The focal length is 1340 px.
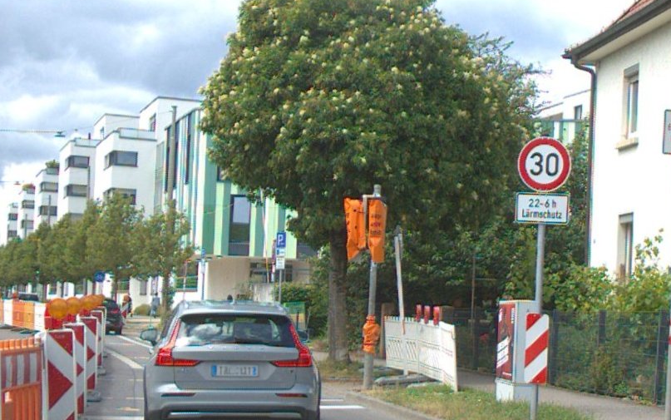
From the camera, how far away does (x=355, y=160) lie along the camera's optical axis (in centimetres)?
2352

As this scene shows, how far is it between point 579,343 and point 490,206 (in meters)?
3.36

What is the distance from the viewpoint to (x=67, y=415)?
43.2 feet

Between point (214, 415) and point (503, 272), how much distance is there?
22.4 metres

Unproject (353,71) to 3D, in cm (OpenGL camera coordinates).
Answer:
(33, 236, -2438)

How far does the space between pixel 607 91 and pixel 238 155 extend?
32.7 ft

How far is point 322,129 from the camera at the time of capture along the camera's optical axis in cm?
2375

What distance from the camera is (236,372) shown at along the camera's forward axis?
43.0 feet

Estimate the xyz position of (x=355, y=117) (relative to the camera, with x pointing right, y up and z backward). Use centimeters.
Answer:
(35, 156, -2405)

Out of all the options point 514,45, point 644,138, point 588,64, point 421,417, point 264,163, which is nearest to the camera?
point 421,417

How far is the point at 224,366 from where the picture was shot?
13035 mm

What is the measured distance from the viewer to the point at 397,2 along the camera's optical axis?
25.7m

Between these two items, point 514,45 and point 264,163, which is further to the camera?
point 514,45

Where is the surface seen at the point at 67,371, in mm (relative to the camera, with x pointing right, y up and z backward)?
(-2622, -1509, -13158)

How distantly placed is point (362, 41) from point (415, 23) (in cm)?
102

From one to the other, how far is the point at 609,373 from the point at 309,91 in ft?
25.4

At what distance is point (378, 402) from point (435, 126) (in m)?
6.99

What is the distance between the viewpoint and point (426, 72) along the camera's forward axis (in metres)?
24.8

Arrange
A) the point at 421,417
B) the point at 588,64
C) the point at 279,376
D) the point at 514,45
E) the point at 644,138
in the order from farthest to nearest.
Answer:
1. the point at 514,45
2. the point at 588,64
3. the point at 644,138
4. the point at 421,417
5. the point at 279,376

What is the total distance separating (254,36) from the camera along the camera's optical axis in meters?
26.3

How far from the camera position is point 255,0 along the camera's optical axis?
87.5 ft

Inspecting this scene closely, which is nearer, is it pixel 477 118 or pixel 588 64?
pixel 477 118

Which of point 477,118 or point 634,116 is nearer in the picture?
point 477,118
